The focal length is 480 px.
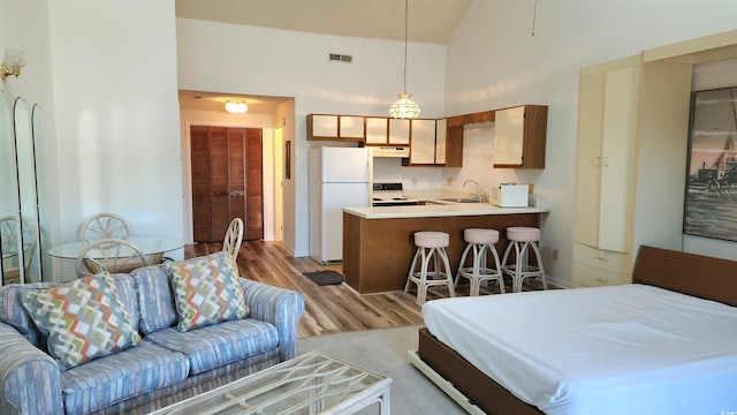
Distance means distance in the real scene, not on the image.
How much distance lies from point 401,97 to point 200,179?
13.8ft

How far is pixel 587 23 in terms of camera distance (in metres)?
4.89

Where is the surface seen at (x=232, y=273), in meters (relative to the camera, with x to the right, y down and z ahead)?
(-0.86, 0.42, 3.03)

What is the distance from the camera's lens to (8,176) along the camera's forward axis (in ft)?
11.0

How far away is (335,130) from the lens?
6707mm

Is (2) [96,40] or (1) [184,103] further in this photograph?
(1) [184,103]

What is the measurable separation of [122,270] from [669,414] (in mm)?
3798

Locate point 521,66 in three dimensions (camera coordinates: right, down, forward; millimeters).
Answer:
(1854, -1714, 5824)

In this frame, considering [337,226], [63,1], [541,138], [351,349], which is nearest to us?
[351,349]

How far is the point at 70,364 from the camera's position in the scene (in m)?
2.25

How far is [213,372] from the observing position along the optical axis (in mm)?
2584

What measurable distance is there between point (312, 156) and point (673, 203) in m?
4.41

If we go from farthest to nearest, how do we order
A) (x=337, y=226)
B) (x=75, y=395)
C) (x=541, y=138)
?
1. (x=337, y=226)
2. (x=541, y=138)
3. (x=75, y=395)

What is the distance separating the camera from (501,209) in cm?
527

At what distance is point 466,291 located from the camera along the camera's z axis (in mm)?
5176

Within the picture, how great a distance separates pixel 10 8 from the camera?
350cm

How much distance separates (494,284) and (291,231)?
10.4 ft

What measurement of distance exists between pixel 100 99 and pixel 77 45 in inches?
19.3

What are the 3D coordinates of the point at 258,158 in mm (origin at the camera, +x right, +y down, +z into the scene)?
(-1919, -854, 8367)

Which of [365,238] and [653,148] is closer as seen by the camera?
[653,148]

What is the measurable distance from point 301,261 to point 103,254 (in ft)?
11.6

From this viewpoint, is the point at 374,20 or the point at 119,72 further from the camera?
the point at 374,20

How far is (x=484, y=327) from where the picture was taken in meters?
2.69
